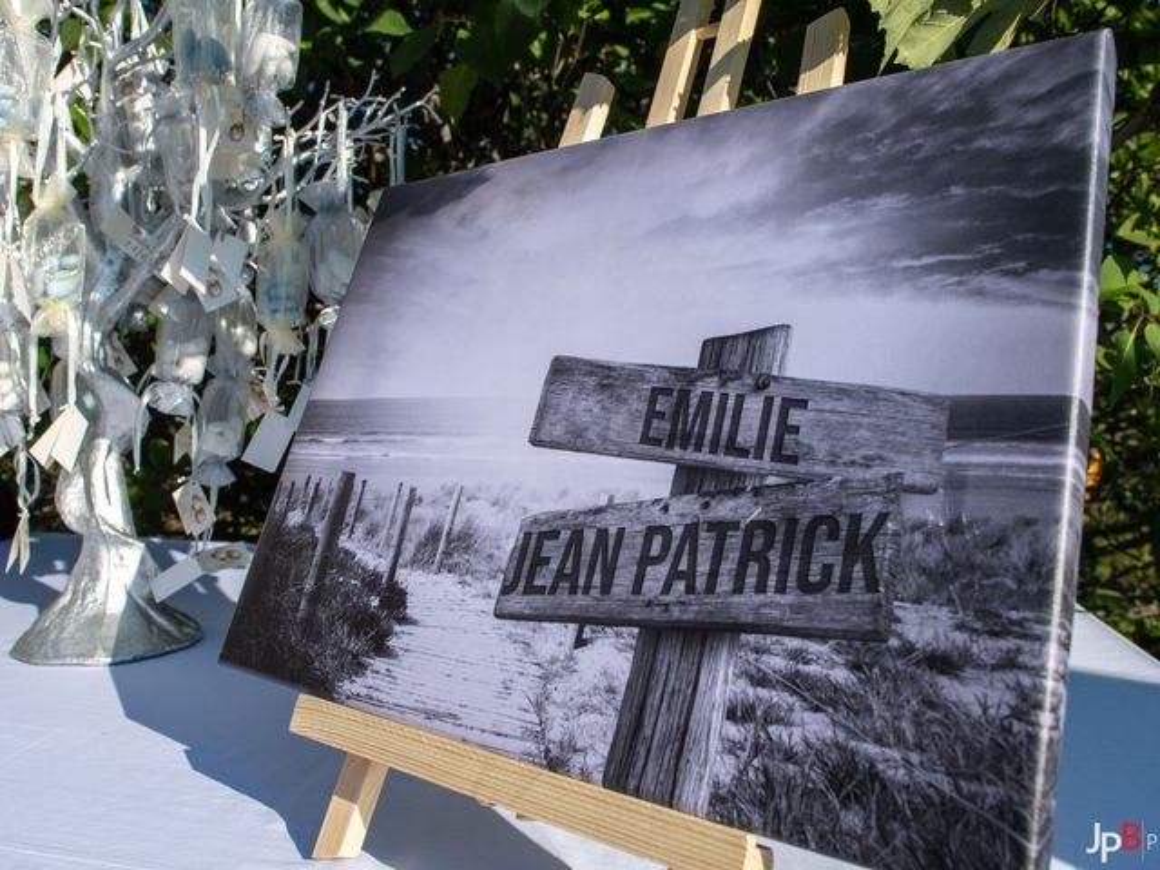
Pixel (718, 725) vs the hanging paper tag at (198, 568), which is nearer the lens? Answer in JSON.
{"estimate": "pixel (718, 725)"}

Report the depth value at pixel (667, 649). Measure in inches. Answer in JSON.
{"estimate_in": 17.8}

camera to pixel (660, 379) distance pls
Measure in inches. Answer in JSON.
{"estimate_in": 19.3}

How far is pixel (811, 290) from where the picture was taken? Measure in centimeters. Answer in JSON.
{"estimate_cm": 46.3}

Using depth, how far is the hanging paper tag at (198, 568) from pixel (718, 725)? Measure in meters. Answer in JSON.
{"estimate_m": 0.398}

